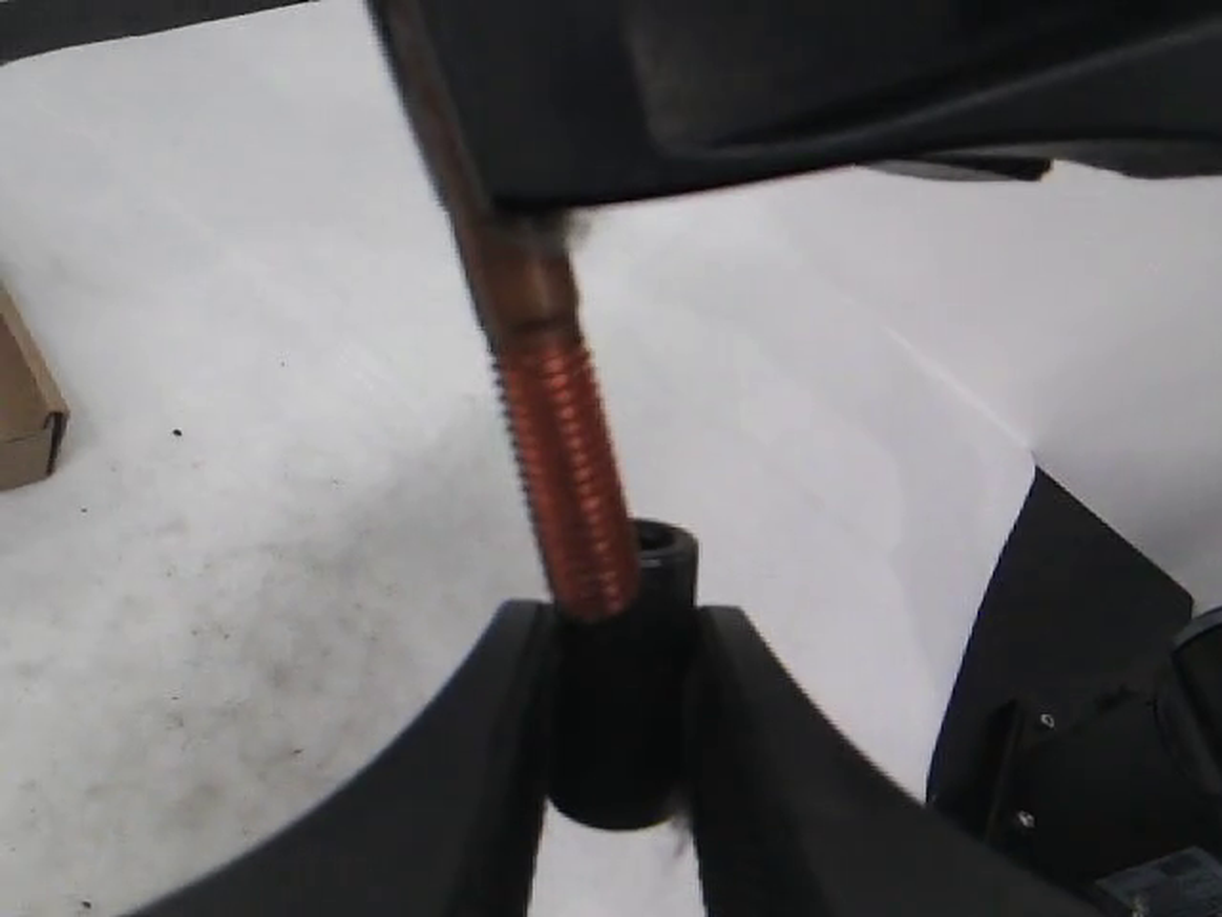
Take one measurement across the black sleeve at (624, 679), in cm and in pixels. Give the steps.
Actual size ≈ 3.6 cm
Edges: (612, 830), (638, 520)
Size in the image = √((638 - 612)² + (830 - 520)²) = 311 px
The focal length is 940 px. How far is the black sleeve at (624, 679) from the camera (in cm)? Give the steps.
Distance from the camera = focal length × actual size / size in the image = 940 × 3.6 / 311 = 10.9 cm
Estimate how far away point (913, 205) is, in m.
0.66
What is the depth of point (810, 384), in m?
0.63
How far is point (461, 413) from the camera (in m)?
0.48
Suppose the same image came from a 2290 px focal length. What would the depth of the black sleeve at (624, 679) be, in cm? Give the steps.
Distance from the camera = focal length × actual size / size in the image = 2290 × 3.6 / 311 = 26.5 cm
